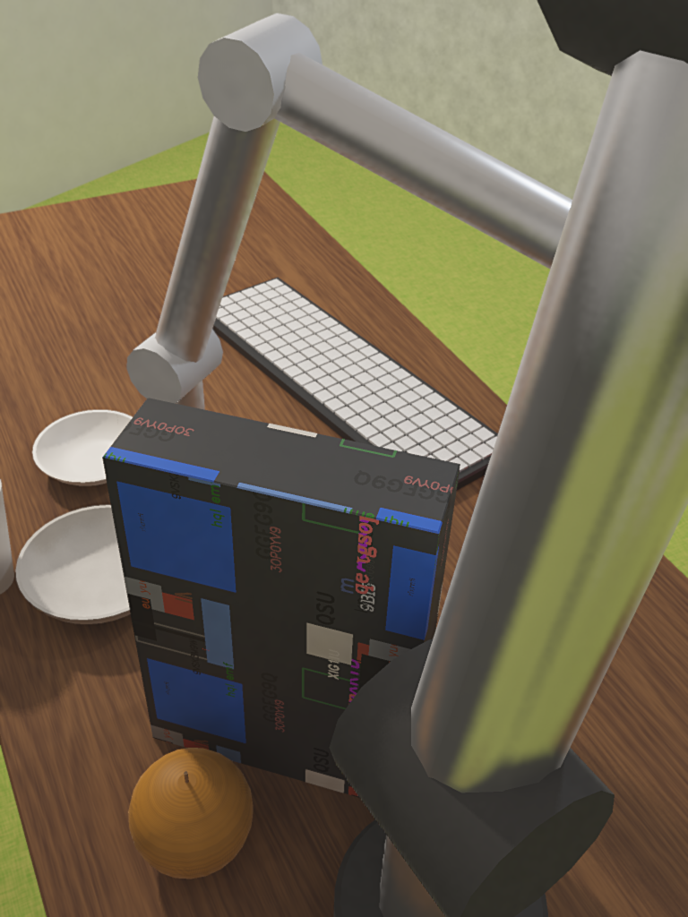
- more distant: the bowl @ (75,569) or the box @ (270,577): The bowl.
- farther target (the keyboard @ (349,379), the surface at (55,615)): The keyboard @ (349,379).
- farther target (the surface at (296,339), the surface at (433,165)): The surface at (296,339).
